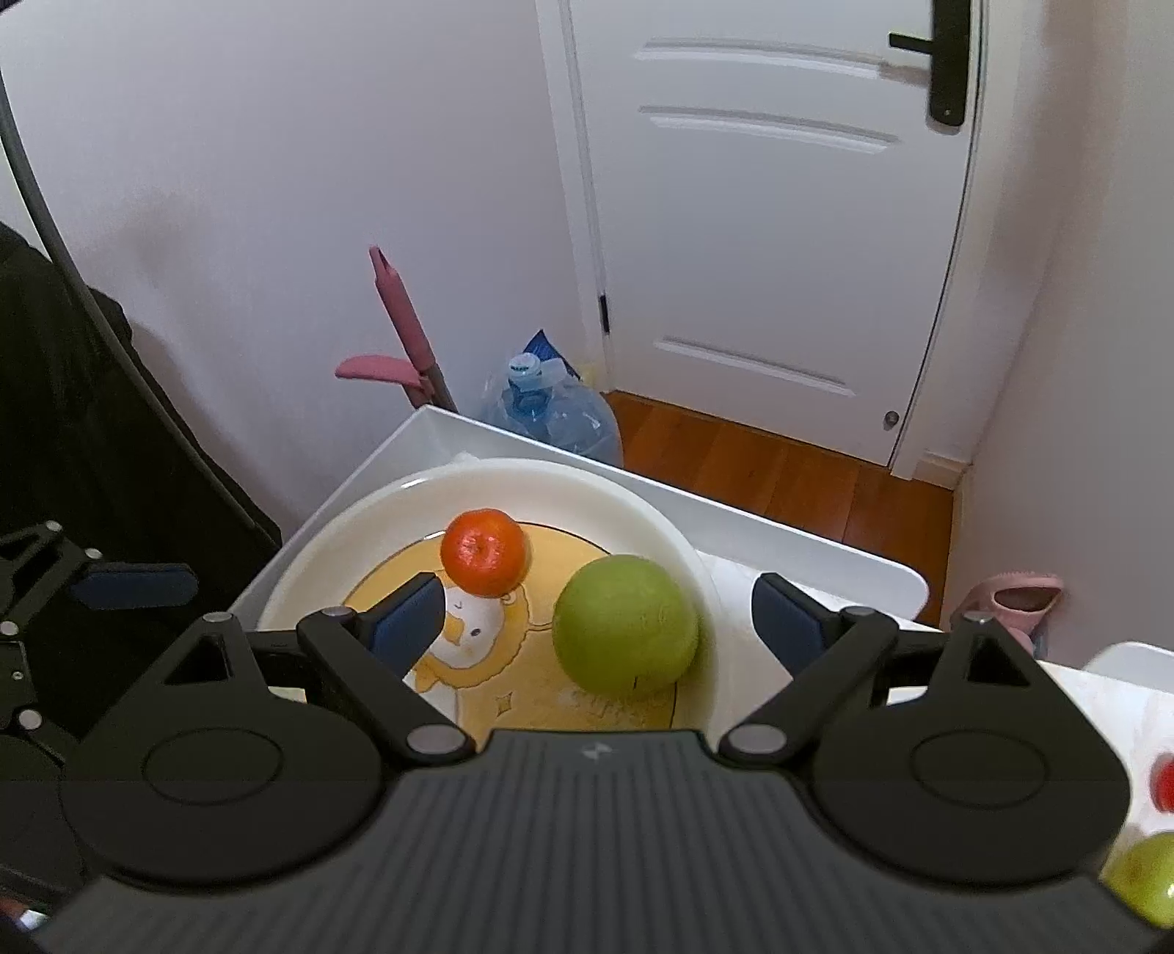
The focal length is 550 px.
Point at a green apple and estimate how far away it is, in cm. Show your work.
Position in the image: (625, 624)
Opposite edges: (552, 626), (698, 626)
Apparent size = 698 - 552 = 146 px
Actual size ~ 5.2 cm
Depth = focal length * actual size / apparent size = 550 * 5.2 / 146 = 19.6 cm
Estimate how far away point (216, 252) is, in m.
0.515
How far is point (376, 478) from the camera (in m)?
0.269
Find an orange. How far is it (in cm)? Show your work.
Position in the image: (483, 548)
Opposite edges: (440, 553), (528, 553)
Apparent size = 528 - 440 = 88 px
Actual size ~ 3.9 cm
Depth = focal length * actual size / apparent size = 550 * 3.9 / 88 = 24.4 cm
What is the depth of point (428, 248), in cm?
84.9
